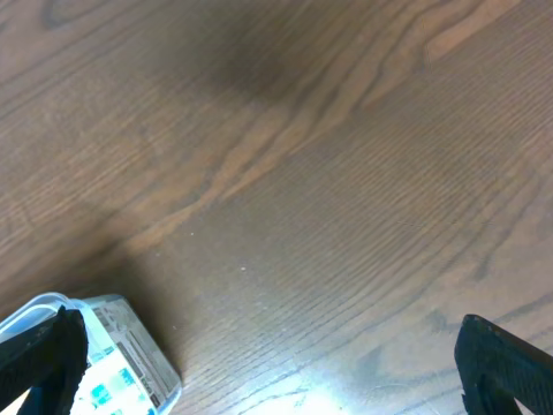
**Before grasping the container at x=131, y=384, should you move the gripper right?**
no

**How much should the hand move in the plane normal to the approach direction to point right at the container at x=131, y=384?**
left: 104 mm / down: 163 mm

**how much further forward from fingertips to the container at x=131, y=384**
around 123 mm

